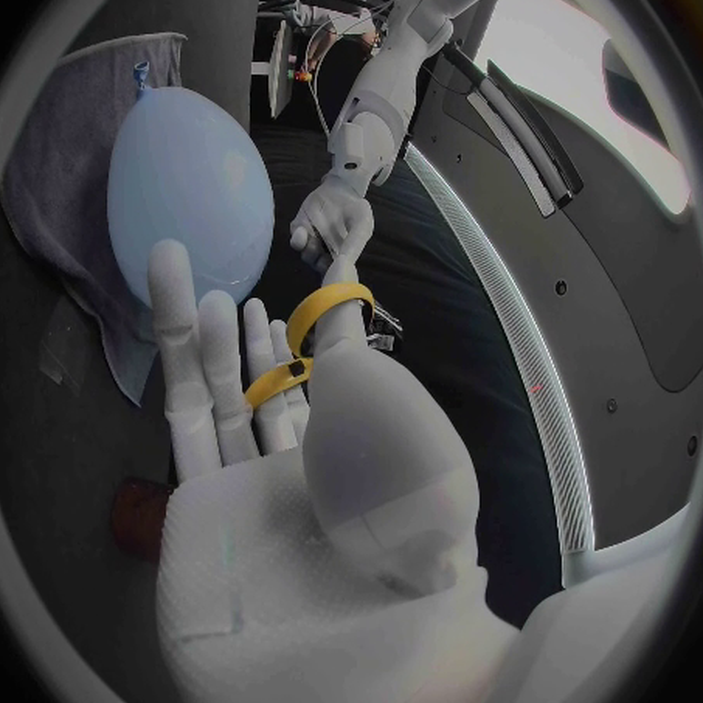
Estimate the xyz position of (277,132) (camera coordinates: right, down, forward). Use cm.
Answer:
(-80.0, -194.9, 173.2)

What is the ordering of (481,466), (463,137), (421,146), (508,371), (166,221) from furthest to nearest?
(421,146) → (463,137) → (508,371) → (481,466) → (166,221)

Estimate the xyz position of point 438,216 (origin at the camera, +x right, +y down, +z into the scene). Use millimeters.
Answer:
(877, -1068, 1823)

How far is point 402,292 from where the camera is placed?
1143mm

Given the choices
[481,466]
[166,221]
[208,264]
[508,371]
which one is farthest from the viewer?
[508,371]

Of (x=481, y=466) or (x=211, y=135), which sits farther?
(x=481, y=466)

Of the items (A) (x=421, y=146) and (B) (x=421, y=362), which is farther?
(A) (x=421, y=146)

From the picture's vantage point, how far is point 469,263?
1599 mm

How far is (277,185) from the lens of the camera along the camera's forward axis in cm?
123.7

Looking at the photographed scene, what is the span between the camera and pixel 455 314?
121.8 cm

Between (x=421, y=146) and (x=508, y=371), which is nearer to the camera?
(x=508, y=371)

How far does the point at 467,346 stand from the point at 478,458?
1.698 feet

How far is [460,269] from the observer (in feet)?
4.877

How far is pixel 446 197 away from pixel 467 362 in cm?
148.7

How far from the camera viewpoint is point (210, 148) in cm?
10.5

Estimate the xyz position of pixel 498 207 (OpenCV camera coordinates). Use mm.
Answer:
(1176, -896, 1268)

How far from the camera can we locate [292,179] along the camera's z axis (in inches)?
52.33

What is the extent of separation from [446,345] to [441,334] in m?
0.057

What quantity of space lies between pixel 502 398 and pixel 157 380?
4.720ft

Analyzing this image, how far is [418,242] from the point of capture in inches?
56.64

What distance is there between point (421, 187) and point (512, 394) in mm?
2007

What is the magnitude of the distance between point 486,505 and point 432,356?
2.110ft

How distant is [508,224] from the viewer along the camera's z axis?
121.2 centimetres
